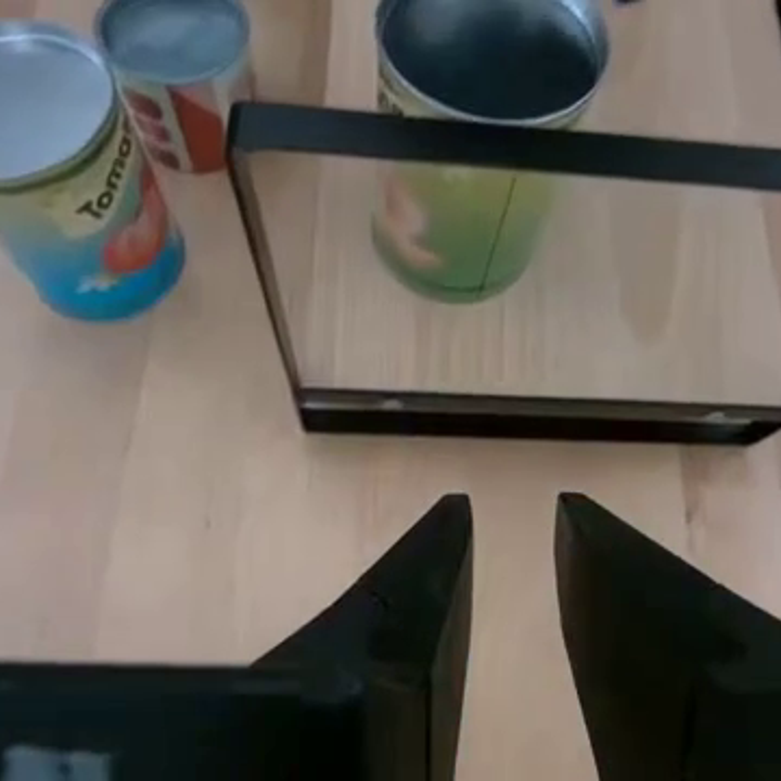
(1) Is the silver-topped can at pixel [7, 111]'s center x pixel coordinate less than the green-labelled can at pixel [489, 61]'s?
Solution: Yes.
(2) Sweeping across the picture rightward, which of the green-labelled can at pixel [489, 61] or the silver-topped can at pixel [7, 111] gets touched last?
Solution: The green-labelled can.
